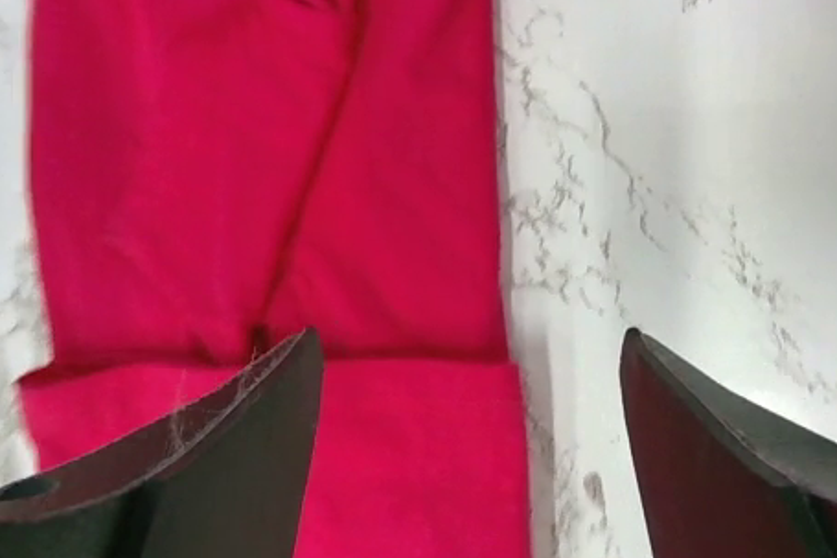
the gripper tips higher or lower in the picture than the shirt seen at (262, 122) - lower
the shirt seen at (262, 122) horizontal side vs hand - left
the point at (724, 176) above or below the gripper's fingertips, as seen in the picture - above
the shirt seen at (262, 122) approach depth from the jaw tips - 15.7 cm
